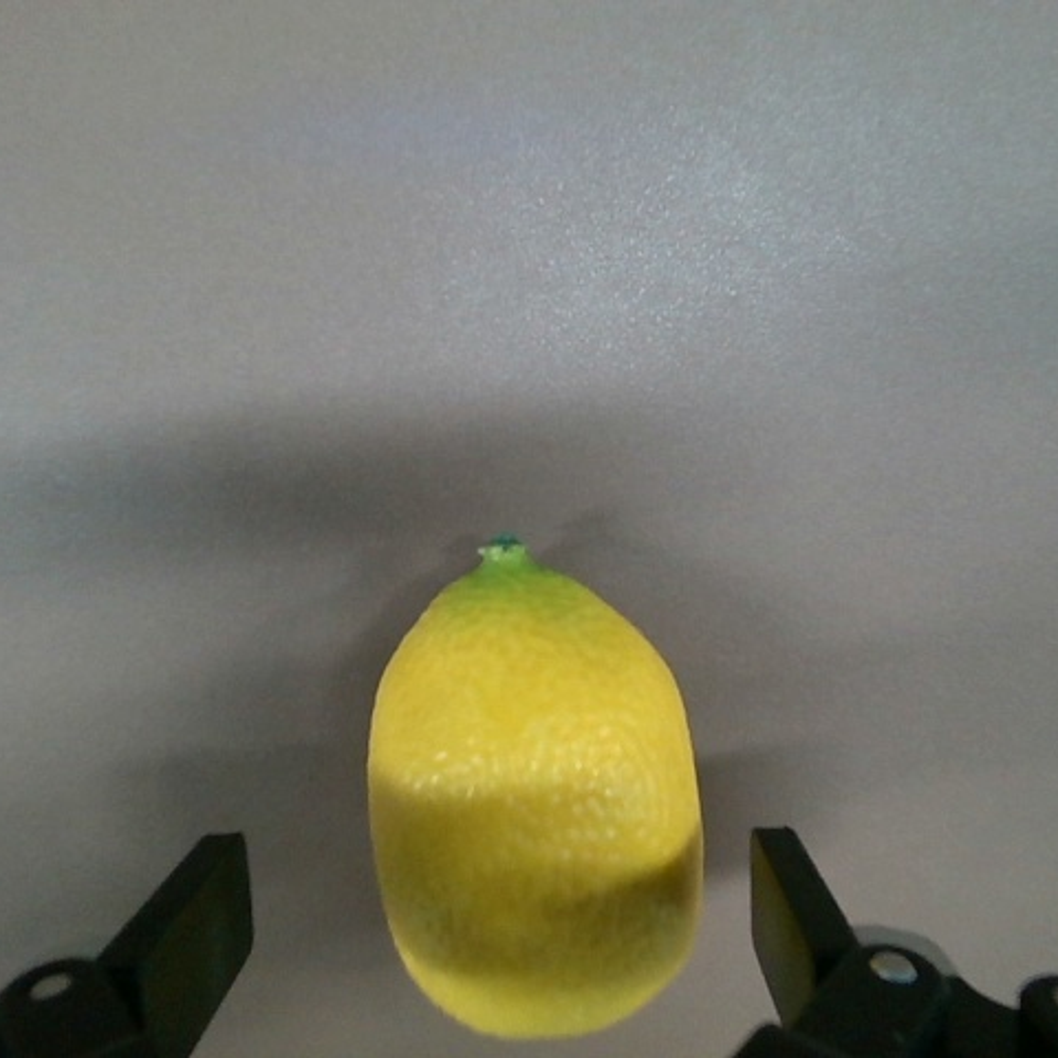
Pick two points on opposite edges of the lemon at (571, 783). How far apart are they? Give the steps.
True size: about 5.5 cm
Opposite edges: (368, 800), (693, 773)
Size in pixels = sqrt((693 - 368)^2 + (800 - 773)^2) = 326 px
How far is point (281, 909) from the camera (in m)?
0.192
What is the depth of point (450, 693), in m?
0.138
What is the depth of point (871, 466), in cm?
17.6
